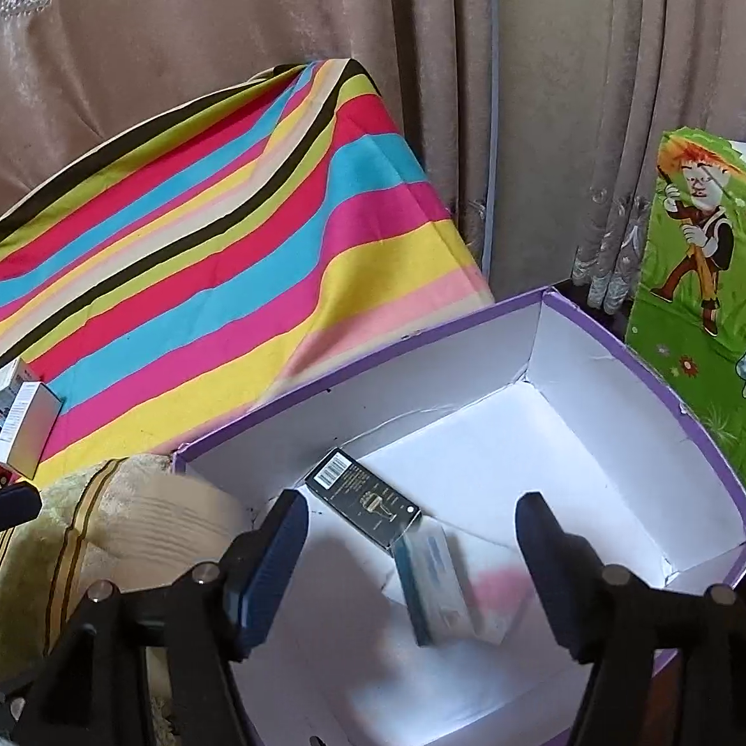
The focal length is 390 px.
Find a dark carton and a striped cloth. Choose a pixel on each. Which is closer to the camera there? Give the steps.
Dark carton: at (362, 497), depth ≈ 26.6 cm
Striped cloth: at (203, 264), depth ≈ 34.3 cm
Depths: 26.6 < 34.3
Closer to the camera: dark carton
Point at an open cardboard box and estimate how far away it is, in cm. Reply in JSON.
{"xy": [694, 430], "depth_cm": 20.0}
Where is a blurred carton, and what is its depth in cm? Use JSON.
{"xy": [436, 586], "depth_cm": 23.4}
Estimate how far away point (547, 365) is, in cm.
31.9
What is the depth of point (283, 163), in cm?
38.4
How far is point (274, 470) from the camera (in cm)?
27.7
